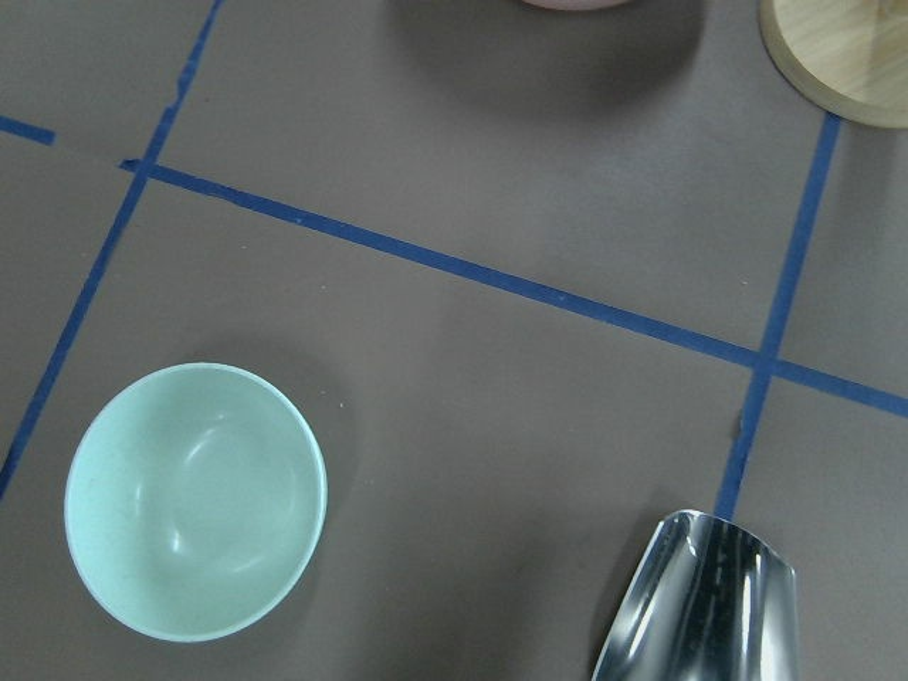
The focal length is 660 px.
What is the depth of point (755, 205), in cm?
38.3
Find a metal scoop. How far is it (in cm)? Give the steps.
Position in the image: (707, 613)
Endpoints: (626, 595), (795, 595)
Span in the image = 795 - 626 = 169 px
True span ≈ 8.5 cm
Distance from the camera = focal length · true span / span in the image = 660 · 8.5 / 169 = 33.2 cm
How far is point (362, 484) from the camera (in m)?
0.374
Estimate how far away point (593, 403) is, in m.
0.370
